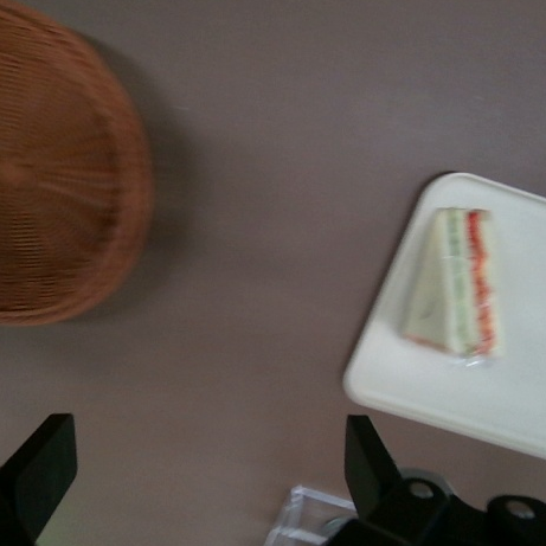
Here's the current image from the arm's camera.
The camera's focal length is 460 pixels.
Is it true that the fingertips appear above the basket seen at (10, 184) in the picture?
no

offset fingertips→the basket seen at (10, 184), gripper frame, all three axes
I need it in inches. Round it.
left 9 inches / up 4 inches / forward 12 inches

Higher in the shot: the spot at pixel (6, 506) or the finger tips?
the finger tips

